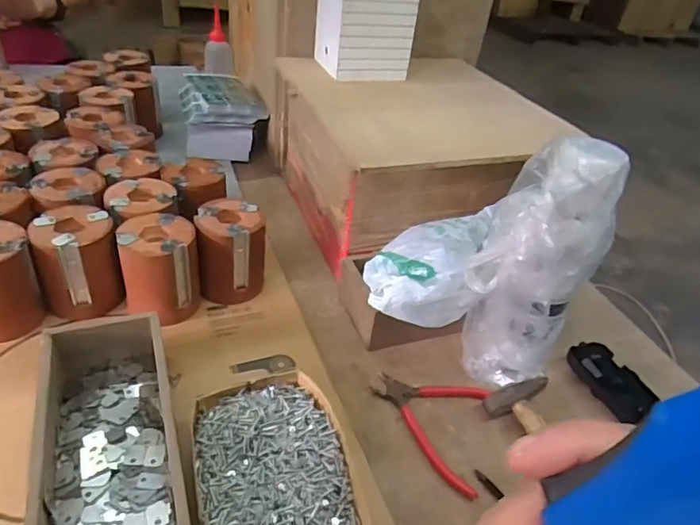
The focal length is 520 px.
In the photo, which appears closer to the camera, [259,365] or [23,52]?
[259,365]

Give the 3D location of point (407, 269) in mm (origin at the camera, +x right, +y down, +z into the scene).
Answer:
(63, 7, 573)

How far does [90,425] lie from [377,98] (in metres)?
0.48

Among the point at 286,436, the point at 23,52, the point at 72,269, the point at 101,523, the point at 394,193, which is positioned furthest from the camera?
the point at 23,52

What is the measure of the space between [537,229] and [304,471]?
0.940 ft

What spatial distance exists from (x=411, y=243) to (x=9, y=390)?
16.54 inches

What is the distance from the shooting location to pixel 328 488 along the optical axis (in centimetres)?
40.2

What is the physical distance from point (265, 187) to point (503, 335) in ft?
1.52

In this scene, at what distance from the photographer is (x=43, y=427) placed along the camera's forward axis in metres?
0.40

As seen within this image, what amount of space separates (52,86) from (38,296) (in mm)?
431

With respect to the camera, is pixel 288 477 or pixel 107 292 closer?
pixel 288 477

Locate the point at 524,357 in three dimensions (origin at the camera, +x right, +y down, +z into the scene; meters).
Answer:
(0.192, 0.104, 0.575)

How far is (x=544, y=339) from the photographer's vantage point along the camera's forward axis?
56.0cm

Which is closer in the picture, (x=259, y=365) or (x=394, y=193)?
(x=259, y=365)

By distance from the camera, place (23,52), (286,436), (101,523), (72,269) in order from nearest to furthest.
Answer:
(101,523) < (286,436) < (72,269) < (23,52)

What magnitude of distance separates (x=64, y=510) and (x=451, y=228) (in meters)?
0.44

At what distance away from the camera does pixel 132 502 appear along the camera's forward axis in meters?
0.38

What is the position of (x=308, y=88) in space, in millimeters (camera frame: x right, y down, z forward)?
(-53, -224, 670)

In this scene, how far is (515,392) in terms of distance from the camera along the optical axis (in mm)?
536

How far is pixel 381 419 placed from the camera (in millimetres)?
522

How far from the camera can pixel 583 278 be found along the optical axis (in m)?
0.54

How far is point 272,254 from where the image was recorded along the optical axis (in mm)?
697

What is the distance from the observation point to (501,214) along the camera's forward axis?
509 mm
